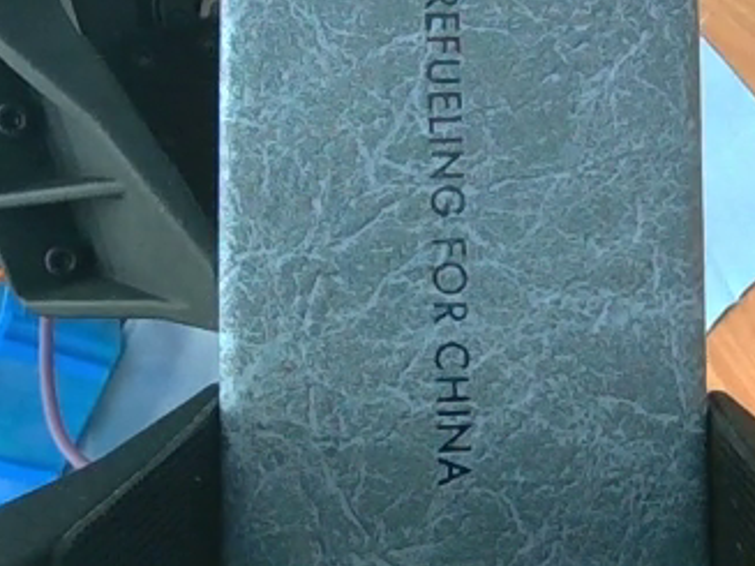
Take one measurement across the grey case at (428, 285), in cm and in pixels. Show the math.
Real size: about 6.3 cm
Opposite edges: (222, 287), (700, 284)
Size in pixels = sqrt((700 - 222)^2 + (287 - 284)^2) = 478 px
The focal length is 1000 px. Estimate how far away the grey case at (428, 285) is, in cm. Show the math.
Depth = focal length * real size / size in pixels = 1000 * 6.3 / 478 = 13.2 cm
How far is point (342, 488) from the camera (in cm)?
12.8
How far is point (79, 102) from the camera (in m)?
0.17
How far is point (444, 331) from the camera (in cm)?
13.1
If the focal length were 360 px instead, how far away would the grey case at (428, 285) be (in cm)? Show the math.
Depth = focal length * real size / size in pixels = 360 * 6.3 / 478 = 4.7 cm
